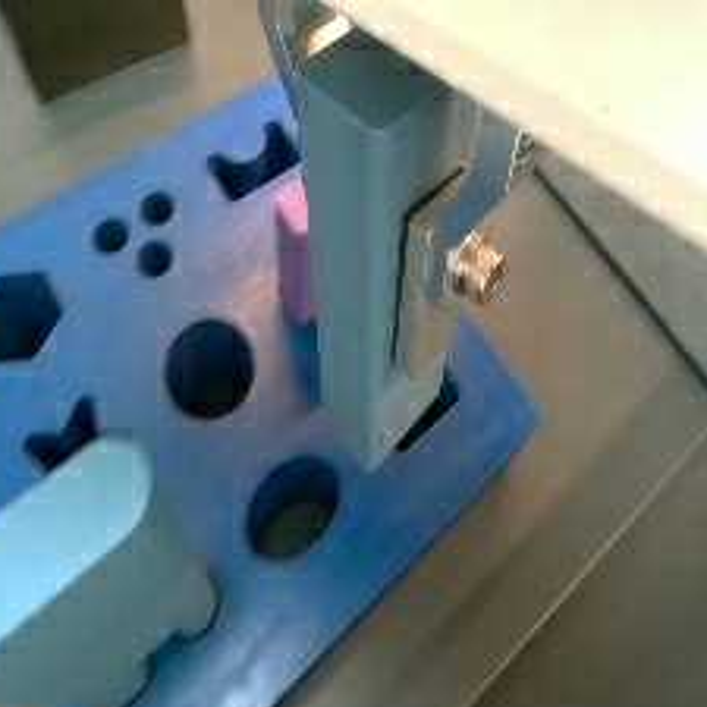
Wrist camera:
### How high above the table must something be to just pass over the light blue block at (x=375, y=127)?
about 0.191 m

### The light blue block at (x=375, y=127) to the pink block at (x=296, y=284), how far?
about 0.133 m

